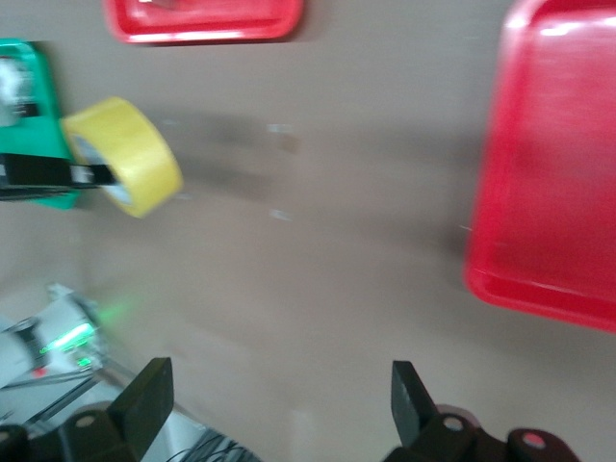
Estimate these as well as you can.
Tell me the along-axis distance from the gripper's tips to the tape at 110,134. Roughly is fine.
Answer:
about 19 centimetres
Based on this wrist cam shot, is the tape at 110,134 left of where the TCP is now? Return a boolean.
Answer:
true
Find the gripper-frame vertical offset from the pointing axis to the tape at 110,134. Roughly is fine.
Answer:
up 13 centimetres
